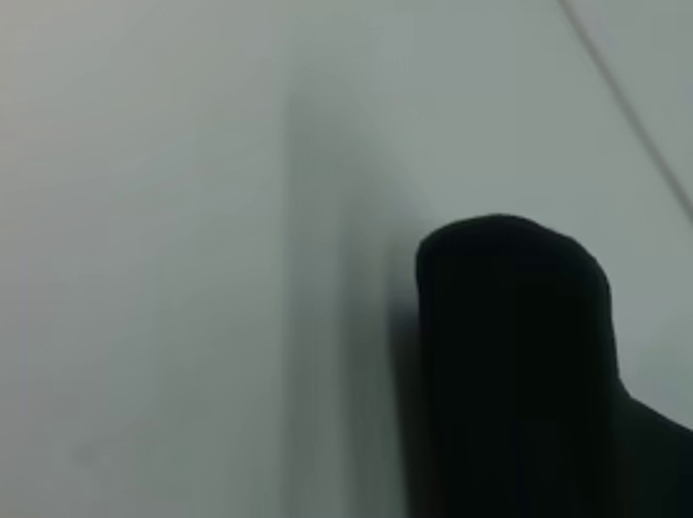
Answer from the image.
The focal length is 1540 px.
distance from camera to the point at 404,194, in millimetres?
The point at 404,194 sits about 250 millimetres away.
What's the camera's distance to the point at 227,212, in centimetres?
Its depth is about 20.6 centimetres.
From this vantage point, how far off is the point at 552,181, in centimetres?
30.6 centimetres.
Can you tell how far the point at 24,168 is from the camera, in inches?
It's about 6.9 inches away.
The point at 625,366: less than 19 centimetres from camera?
No
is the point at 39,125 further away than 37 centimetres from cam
No
